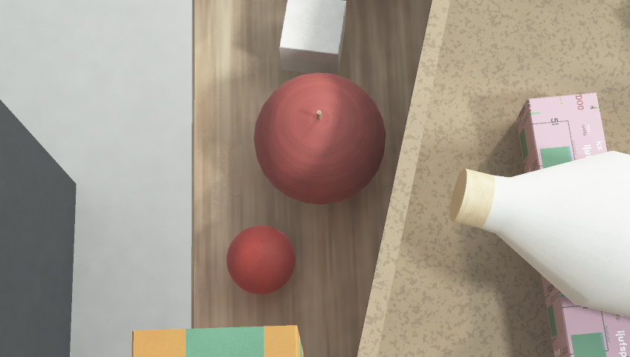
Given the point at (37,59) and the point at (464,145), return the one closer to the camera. point at (464,145)
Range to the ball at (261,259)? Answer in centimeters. 58.2
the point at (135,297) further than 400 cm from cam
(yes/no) No
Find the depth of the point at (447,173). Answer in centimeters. 63.6
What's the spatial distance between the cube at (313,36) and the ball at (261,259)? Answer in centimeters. 15.1
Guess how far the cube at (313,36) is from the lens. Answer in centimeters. 62.7
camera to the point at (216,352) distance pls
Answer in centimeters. 41.7
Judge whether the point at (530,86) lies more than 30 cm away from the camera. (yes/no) Yes
